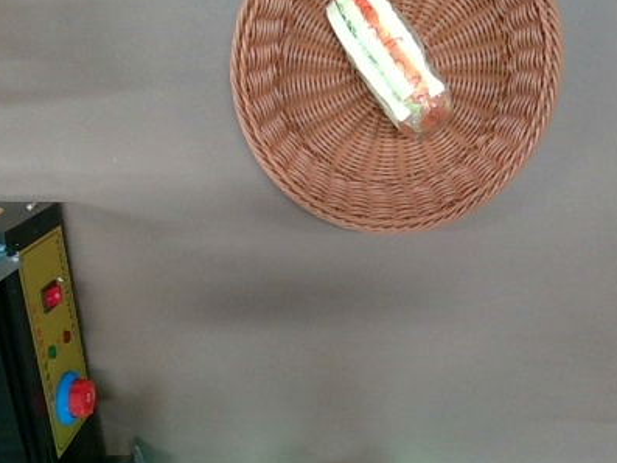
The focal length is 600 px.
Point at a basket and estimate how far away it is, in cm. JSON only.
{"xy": [283, 112], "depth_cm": 58.6}
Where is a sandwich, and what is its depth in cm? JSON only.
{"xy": [387, 53], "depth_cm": 52.2}
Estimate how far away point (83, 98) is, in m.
0.601
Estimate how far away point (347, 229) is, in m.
0.649
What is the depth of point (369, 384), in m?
0.724
